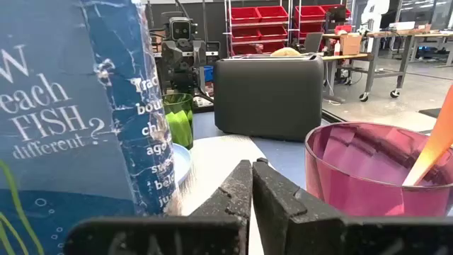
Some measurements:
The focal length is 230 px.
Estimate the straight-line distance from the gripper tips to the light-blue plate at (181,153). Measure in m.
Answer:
0.327
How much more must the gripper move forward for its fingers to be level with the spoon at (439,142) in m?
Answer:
0.049
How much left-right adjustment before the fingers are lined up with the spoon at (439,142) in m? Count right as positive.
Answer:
+0.138
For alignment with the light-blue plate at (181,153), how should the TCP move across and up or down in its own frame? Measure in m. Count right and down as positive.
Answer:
(-0.096, +0.136)
